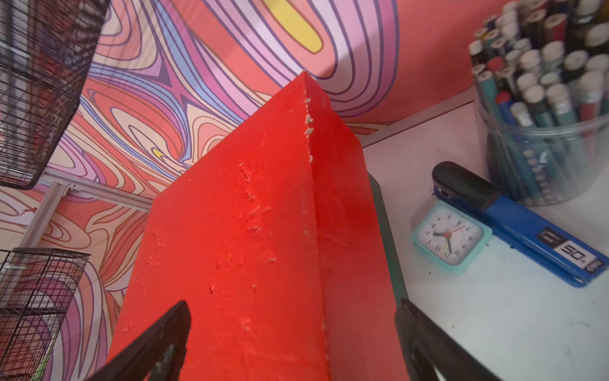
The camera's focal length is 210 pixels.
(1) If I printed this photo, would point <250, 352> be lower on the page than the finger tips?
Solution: yes
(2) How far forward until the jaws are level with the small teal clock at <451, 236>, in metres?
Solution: ~0.139 m
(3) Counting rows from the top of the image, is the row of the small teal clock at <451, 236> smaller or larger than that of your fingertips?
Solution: smaller
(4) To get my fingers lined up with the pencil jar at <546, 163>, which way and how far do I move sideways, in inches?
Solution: 7.7 in to the right
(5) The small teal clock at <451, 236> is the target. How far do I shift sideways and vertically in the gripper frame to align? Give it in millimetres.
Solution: 180 mm to the right / 66 mm down
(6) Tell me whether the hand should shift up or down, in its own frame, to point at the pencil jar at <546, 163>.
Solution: up
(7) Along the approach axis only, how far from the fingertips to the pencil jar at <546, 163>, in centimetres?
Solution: ~9.7 cm
